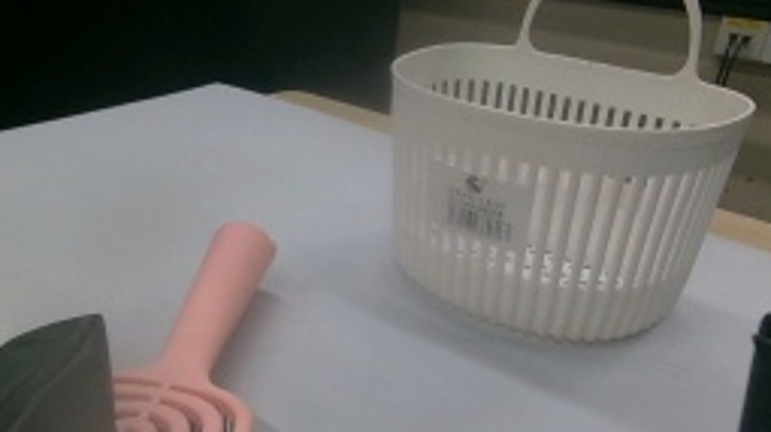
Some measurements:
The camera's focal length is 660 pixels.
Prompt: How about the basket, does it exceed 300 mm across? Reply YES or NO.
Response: NO

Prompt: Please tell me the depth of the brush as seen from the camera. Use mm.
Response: I'd estimate 197 mm.

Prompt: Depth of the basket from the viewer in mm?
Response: Looks like 255 mm.

